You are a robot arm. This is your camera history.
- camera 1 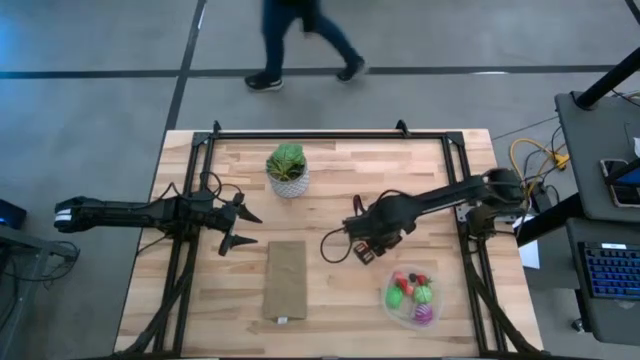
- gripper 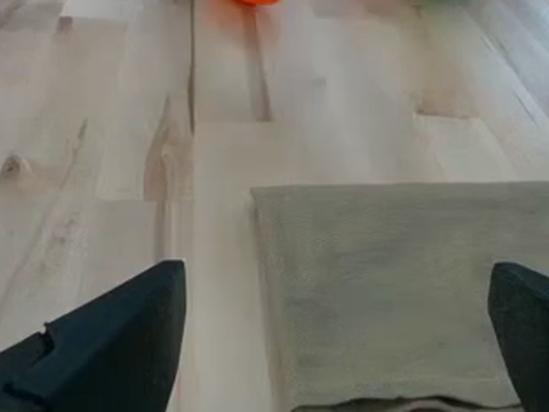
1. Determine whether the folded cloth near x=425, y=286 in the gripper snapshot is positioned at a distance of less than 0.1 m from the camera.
No.
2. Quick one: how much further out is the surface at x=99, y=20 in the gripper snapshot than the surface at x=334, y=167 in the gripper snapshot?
Roughly 0.07 m.
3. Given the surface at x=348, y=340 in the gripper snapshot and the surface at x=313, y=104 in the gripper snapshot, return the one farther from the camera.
The surface at x=313, y=104 in the gripper snapshot.
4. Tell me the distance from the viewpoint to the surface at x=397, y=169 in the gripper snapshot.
Roughly 0.29 m.
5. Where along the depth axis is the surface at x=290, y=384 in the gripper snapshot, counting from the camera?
Roughly 0.20 m.
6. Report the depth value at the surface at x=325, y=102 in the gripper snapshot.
Roughly 0.33 m.
